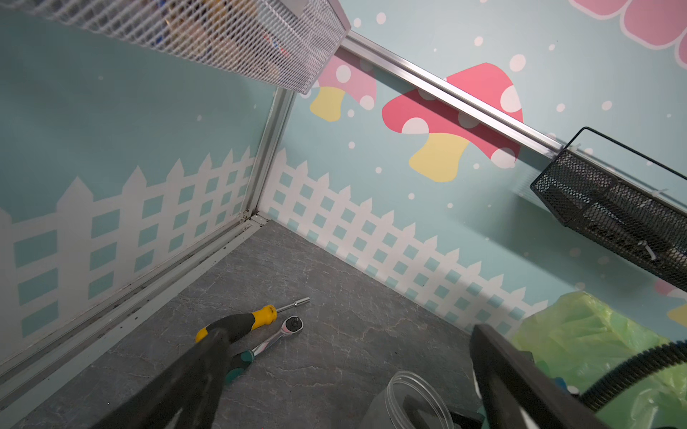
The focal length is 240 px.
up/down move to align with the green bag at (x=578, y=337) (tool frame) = 14.5 cm down
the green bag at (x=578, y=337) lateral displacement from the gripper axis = 25.0 cm right
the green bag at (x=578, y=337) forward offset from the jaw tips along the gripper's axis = 10.9 cm
